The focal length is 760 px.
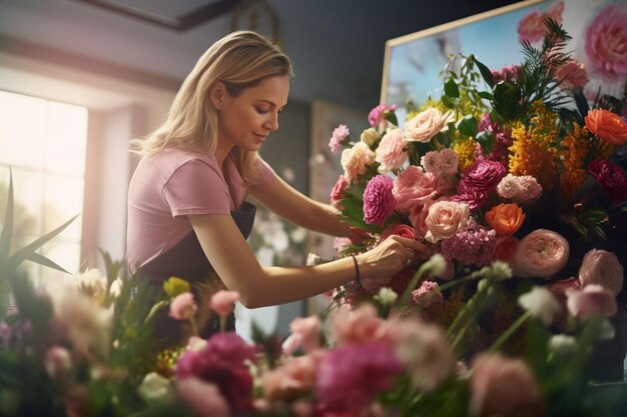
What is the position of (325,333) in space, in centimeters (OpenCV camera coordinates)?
(1, 11, 69)

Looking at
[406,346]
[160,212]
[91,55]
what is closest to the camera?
[406,346]

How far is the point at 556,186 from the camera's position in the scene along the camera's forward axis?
1159 mm

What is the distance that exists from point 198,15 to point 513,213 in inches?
112

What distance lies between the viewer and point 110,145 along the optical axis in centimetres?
397

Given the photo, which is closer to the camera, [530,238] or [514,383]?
[514,383]

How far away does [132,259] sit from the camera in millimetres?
1292

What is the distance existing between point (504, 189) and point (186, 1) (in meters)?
2.83

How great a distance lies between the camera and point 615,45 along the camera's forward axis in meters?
1.50

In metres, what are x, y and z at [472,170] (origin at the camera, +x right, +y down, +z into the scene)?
(0.24, -0.06, 1.16)

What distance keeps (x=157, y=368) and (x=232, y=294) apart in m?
0.12

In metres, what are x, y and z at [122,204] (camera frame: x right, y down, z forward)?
(-0.96, -0.02, 3.85)

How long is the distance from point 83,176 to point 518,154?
3.16 m

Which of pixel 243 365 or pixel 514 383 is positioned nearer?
pixel 514 383

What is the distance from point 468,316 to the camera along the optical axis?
27.9 inches

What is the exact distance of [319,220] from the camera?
1612 mm

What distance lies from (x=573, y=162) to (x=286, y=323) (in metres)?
2.93

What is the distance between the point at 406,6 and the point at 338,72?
622 mm

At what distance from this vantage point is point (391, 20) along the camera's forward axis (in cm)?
412

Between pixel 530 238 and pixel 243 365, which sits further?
pixel 530 238

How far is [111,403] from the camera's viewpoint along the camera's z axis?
55 centimetres

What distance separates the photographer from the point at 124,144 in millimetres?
3896

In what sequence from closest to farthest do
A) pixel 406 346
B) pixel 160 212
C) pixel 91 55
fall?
1. pixel 406 346
2. pixel 160 212
3. pixel 91 55
